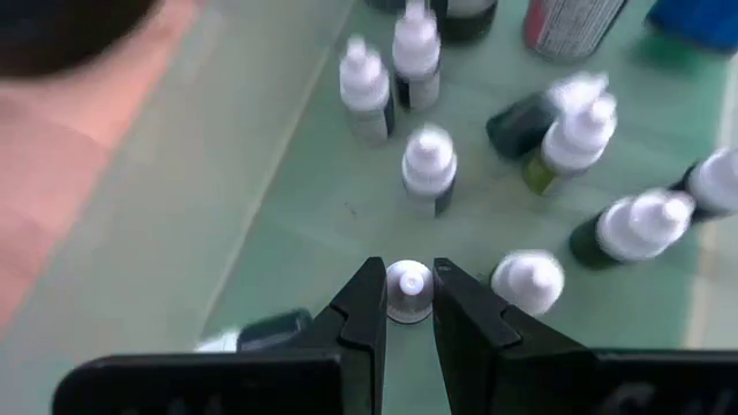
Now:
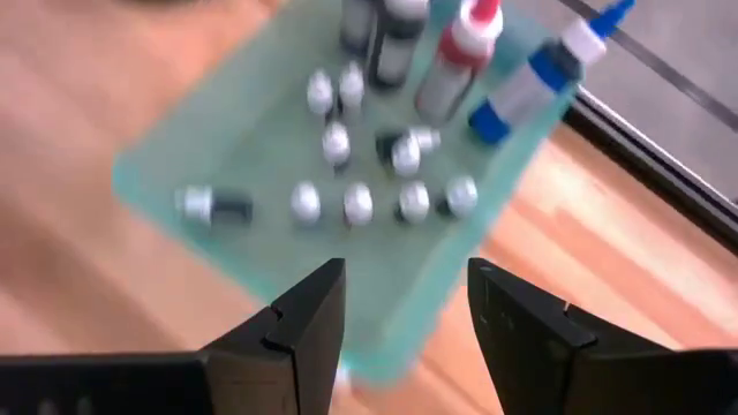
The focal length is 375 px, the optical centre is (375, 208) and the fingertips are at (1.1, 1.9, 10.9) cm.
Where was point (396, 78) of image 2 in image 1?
[481, 10]
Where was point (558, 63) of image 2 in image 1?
out of view
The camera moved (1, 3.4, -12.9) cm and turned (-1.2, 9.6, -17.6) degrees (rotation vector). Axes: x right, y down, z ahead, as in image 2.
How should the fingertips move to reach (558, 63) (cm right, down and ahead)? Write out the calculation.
In image 1: out of view, so can't triangulate
Depth ≈ 24.0 cm
Right of the camera = (x − centre x) × depth / focal length = (558 − 375) × 24.0 / 375 = 11.7 cm
Down from the camera = (y − centre y) × depth / focal length = (63 − 208) × 24.0 / 375 = -9.3 cm
From the fingertips = (right, down, depth) − fingertips = (11.7, -9.3, 24.0) − (1.1, 1.9, 10.9) = (10.6, -11.2, 13.1) cm
Between the fingers? no
